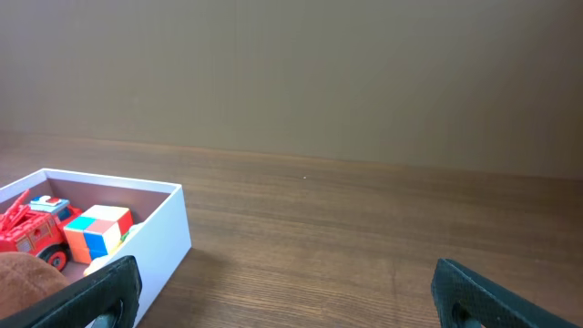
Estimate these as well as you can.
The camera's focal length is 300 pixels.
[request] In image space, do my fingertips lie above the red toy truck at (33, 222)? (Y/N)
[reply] N.
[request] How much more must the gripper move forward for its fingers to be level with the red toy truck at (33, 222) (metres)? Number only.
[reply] 0.176
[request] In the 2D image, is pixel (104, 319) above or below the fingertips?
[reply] Below.
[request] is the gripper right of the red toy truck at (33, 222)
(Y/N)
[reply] Y.
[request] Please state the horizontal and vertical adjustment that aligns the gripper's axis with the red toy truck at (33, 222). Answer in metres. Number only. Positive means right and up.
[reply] (-0.266, -0.111)
